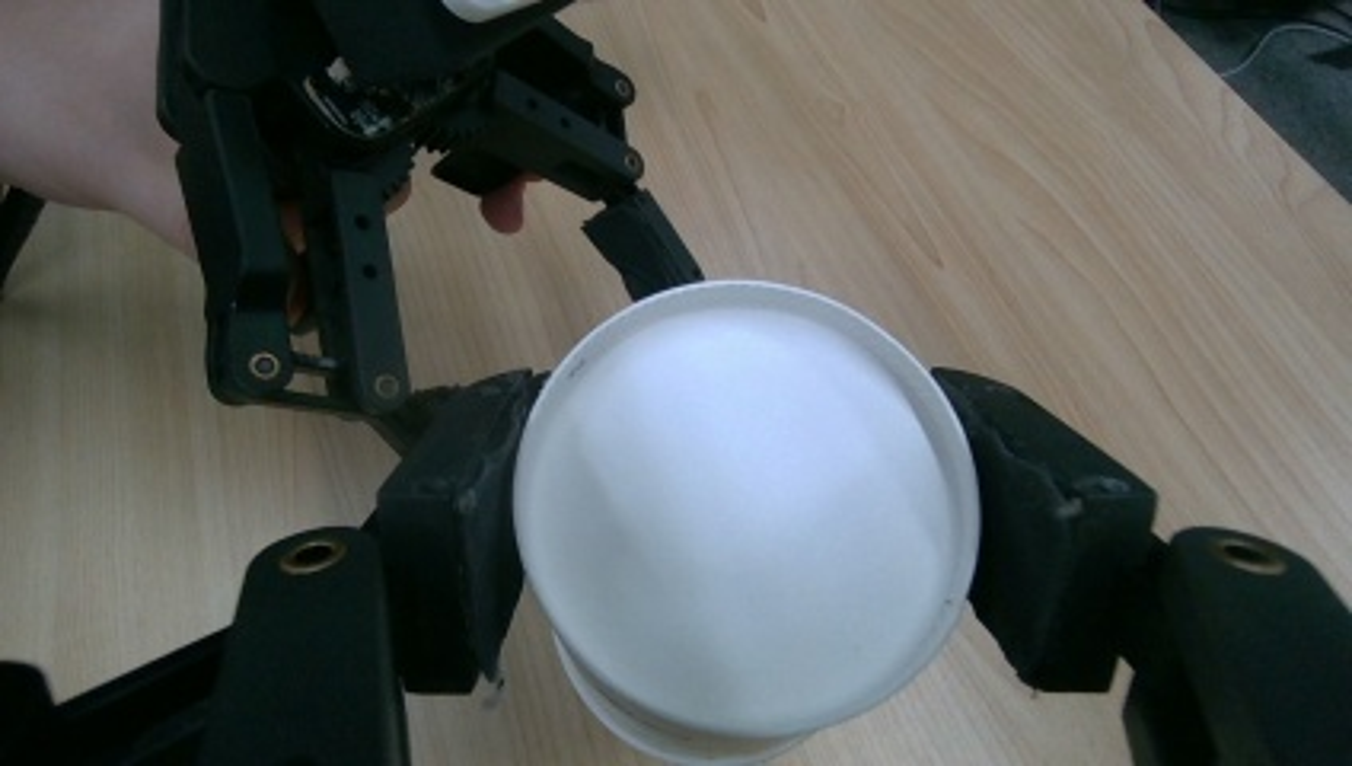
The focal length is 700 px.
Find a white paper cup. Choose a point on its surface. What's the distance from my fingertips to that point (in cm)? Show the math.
Where the fingertips would meet: pixel (729, 422), depth ~ 11.2 cm
White paper cup: pixel (747, 521), depth ~ 8.1 cm
Forward = object depth - fingertip depth = 8.1 - 11.2 = -3.1 cm
Right of the fingertips ~ 0.0 cm
Down from the fingertips ~ 1.0 cm
Distance = sqrt(forward**2 + right**2 + down**2) = sqrt((-3.1)**2 + 0.0**2 + 1.0**2) = 3.3 cm
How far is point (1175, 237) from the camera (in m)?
0.312
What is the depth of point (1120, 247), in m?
0.311
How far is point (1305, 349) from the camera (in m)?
0.287
